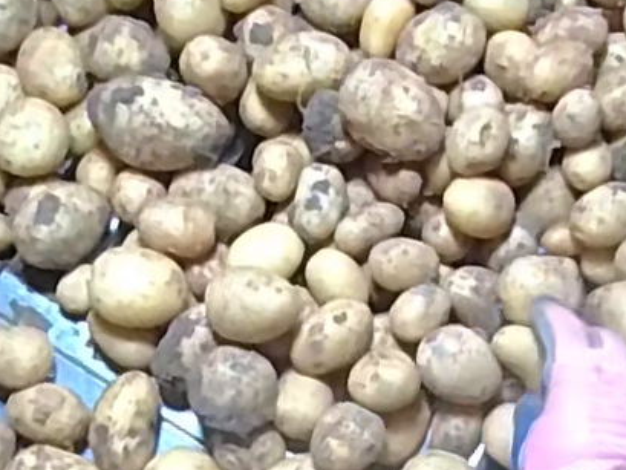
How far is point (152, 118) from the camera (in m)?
0.53
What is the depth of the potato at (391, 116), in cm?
52.3
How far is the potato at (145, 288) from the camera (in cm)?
52.9
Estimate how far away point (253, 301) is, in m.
0.49
